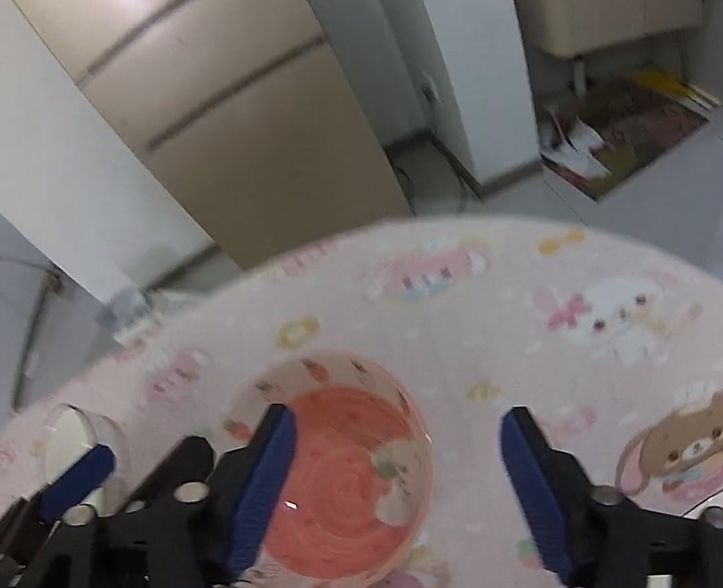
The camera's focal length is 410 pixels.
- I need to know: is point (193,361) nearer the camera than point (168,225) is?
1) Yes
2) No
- 1)
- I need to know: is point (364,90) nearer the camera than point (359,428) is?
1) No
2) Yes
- 1)
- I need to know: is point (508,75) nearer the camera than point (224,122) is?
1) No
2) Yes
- 1)
